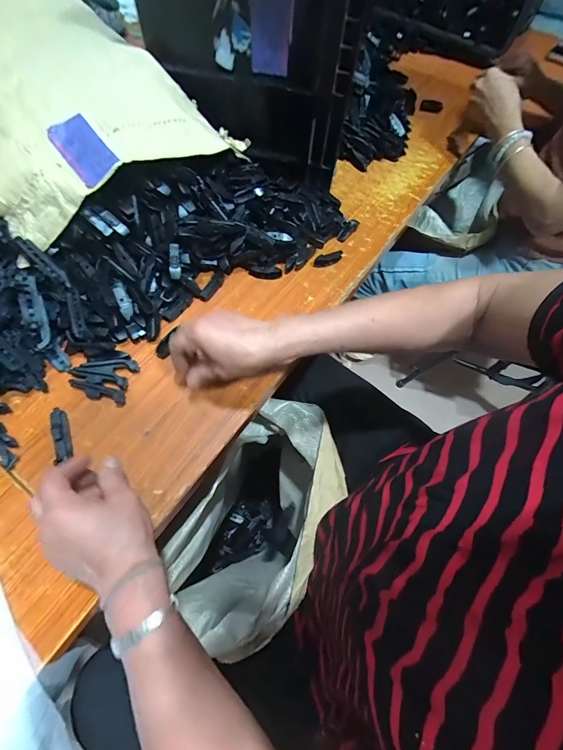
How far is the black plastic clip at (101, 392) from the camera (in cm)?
40.5
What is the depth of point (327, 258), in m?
0.52
